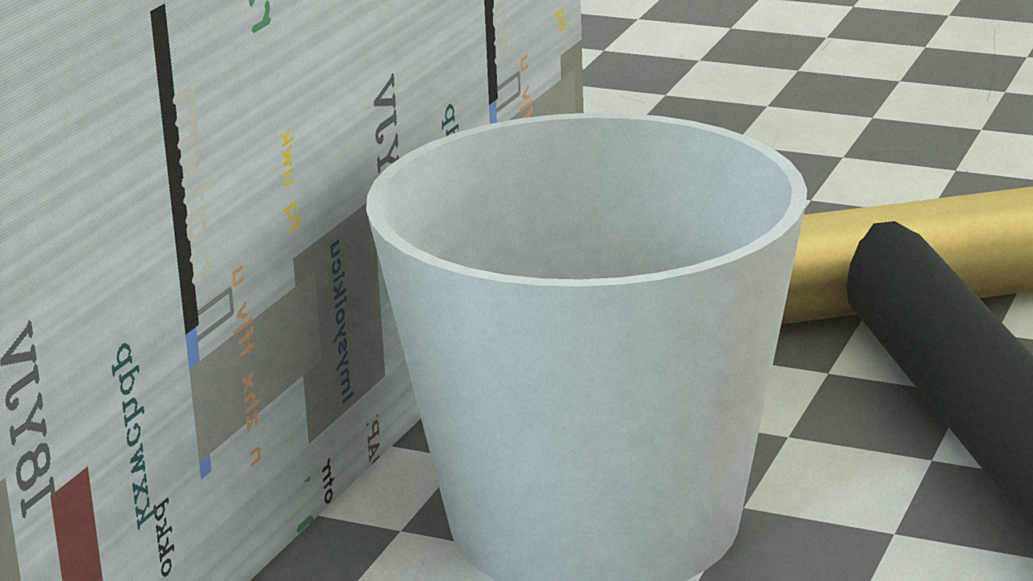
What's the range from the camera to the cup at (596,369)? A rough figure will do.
Roughly 447 mm
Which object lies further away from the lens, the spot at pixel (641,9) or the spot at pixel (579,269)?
The spot at pixel (641,9)
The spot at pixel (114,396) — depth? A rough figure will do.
Roughly 433 mm
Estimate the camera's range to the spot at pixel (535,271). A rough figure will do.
Roughly 520 mm
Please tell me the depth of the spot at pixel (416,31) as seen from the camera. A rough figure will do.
Roughly 519 mm
